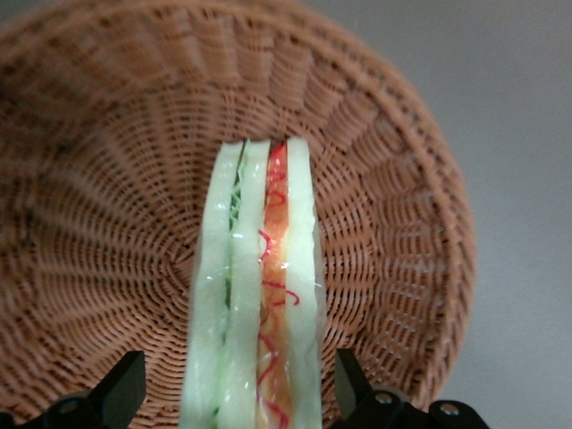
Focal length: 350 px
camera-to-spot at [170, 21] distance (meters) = 0.159
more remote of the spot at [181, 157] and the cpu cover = no cpu cover in this image
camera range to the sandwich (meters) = 0.155
